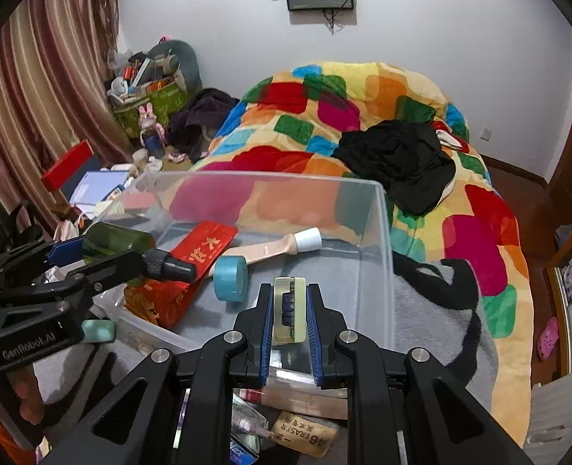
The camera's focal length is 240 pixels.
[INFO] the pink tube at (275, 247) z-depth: 21.8 centimetres
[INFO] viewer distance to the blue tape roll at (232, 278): 17.0 centimetres
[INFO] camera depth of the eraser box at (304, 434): 10.8 centimetres
